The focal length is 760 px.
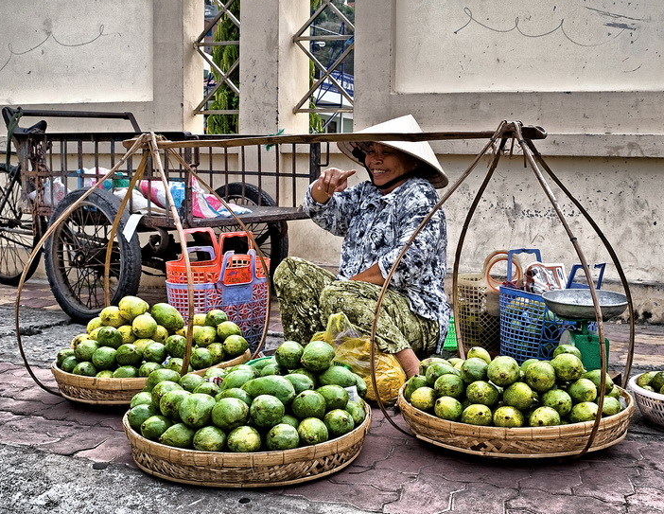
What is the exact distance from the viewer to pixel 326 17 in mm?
12080

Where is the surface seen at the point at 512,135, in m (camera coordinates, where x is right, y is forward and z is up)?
(0.67, 2.83, 0.45)

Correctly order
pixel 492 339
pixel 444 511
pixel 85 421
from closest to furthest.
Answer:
1. pixel 444 511
2. pixel 85 421
3. pixel 492 339

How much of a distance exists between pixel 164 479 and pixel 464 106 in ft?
13.4

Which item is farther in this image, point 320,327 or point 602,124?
point 602,124

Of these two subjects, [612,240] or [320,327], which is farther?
[612,240]

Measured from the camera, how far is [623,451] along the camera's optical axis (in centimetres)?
315

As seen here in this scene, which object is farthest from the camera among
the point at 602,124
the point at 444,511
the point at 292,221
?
the point at 292,221

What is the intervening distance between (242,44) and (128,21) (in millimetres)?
1198

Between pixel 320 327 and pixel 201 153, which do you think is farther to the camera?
pixel 201 153

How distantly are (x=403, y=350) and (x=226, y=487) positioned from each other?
129 cm

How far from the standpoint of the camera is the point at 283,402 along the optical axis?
281 cm

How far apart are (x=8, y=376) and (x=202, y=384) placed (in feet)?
6.03

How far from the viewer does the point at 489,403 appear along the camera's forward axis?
293cm

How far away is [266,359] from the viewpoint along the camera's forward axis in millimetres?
3269

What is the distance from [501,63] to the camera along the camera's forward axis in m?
5.93

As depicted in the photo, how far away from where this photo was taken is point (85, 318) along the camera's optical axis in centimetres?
542

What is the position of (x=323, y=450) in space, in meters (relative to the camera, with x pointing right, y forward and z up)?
(-0.03, 2.73, -0.69)

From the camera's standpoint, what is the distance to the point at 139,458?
288 cm

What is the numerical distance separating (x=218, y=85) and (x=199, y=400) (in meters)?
4.80

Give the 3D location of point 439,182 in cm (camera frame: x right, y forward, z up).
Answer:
(57, 409, 40)

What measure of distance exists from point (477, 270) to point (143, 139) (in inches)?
136

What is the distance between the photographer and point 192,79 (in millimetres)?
6997
